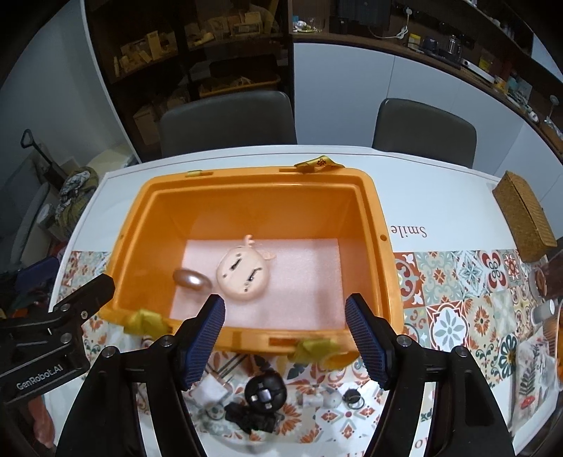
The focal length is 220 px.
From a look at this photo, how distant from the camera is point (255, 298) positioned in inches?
11.76

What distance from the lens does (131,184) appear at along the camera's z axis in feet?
1.541

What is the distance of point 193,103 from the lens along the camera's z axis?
1.511 ft

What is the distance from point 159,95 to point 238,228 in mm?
1018

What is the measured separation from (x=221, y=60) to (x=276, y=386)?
1.346m

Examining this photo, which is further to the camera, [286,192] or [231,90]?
[231,90]

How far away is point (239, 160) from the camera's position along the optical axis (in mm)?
477

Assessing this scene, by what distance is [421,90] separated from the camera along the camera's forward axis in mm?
617

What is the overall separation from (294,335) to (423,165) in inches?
21.65

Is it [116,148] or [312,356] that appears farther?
[116,148]

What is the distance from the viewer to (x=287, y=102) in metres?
0.469

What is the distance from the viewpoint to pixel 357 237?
23.5cm

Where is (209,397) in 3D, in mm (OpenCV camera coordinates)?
(-97, 201, 217)

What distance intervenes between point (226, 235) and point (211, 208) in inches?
2.60

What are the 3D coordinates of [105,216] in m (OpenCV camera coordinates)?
(-0.465, -0.068, 0.418)

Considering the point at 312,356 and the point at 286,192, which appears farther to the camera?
the point at 286,192

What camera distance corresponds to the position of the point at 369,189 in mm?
221
